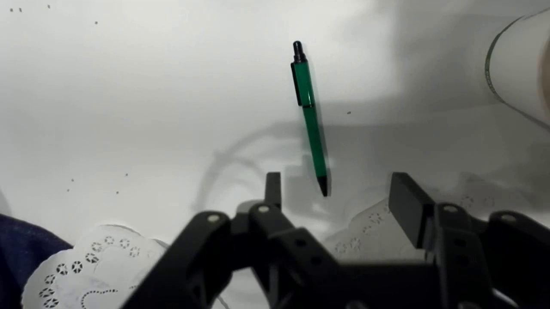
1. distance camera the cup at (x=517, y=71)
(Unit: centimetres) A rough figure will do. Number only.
18
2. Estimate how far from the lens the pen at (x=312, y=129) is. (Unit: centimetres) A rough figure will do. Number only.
27
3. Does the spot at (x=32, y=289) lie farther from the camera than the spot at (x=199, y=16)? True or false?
true
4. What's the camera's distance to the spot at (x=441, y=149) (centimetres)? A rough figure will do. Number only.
27
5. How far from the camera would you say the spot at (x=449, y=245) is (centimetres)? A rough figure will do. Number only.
9
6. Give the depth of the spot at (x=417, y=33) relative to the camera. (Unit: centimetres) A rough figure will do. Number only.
24
